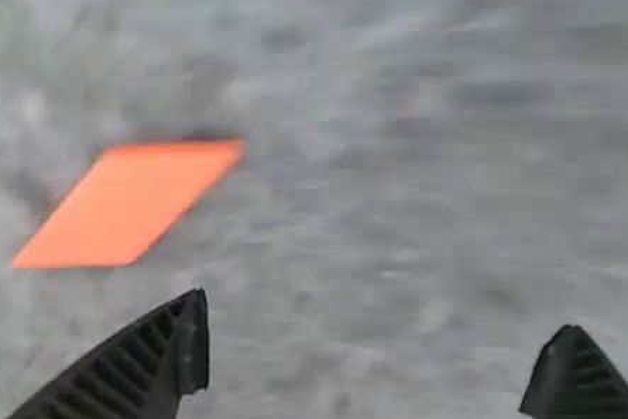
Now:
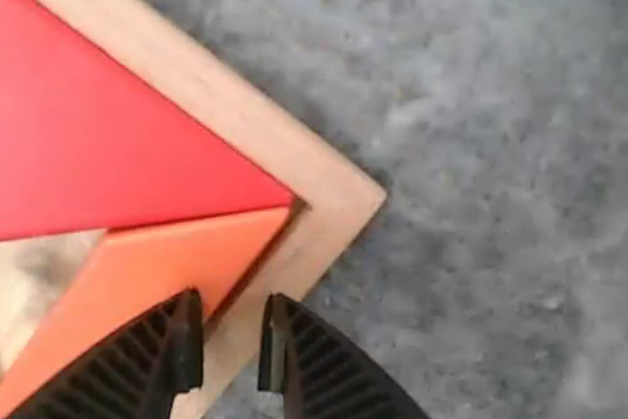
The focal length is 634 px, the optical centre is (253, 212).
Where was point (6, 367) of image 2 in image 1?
out of view
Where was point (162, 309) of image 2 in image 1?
on the gripper
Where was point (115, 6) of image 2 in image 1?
out of view
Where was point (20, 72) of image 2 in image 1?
out of view
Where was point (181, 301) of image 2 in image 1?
on the gripper
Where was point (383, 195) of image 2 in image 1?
out of view
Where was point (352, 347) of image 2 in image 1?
on the gripper
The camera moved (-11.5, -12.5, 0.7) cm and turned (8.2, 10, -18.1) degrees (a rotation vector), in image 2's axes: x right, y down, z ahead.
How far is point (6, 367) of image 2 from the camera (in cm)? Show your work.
Same point in image 1: out of view, so can't triangulate
Estimated depth ≈ 13.1 cm
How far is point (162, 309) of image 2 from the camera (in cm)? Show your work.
Same point in image 1: it moves with the camera, so can't triangulate
Estimated depth ≈ 11.6 cm
